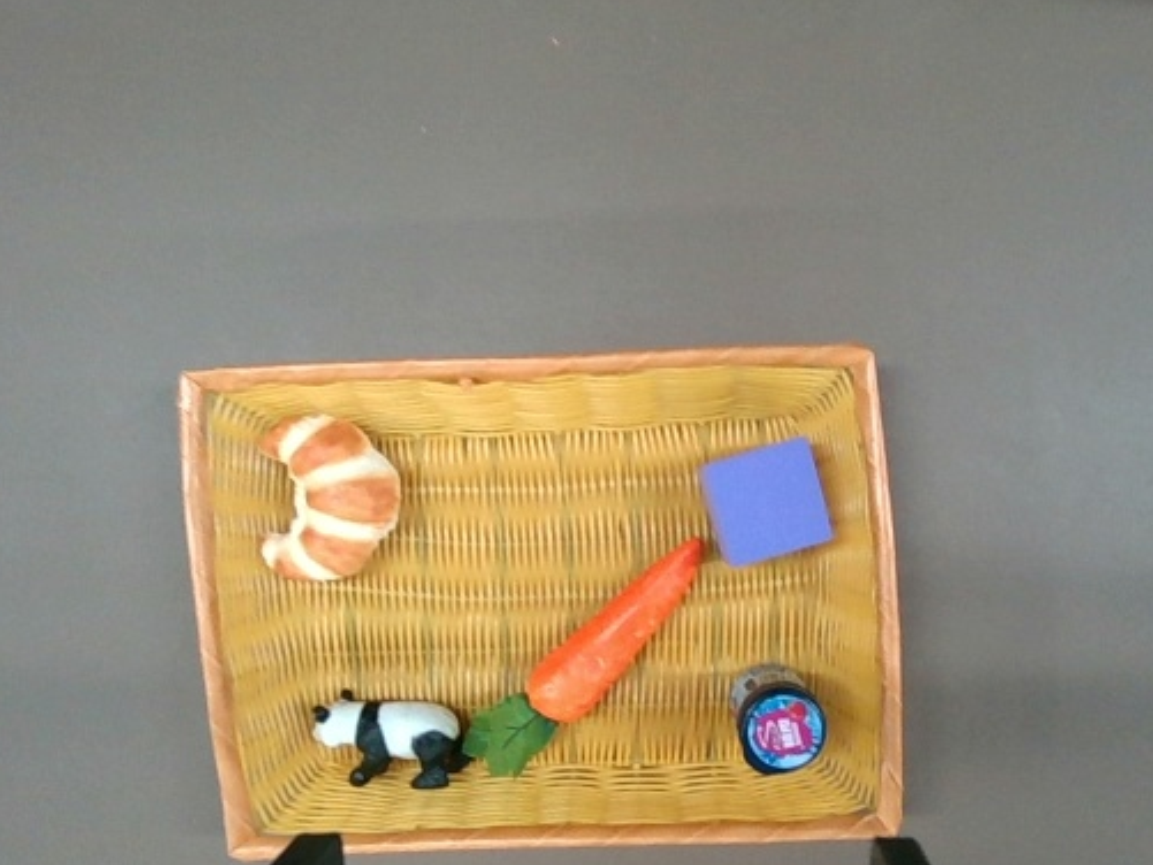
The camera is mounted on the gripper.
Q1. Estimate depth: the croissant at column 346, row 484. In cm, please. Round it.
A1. Approximately 52 centimeters.

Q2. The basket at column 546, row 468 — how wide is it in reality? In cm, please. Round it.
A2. Somewhere near 28 centimeters.

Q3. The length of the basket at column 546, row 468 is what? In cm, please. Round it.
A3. Roughly 40 centimeters.

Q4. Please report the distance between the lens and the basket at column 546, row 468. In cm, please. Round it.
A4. Looks like 56 centimeters.

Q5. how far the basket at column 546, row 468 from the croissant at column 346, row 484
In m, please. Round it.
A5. Estimated: 0.12 meters.

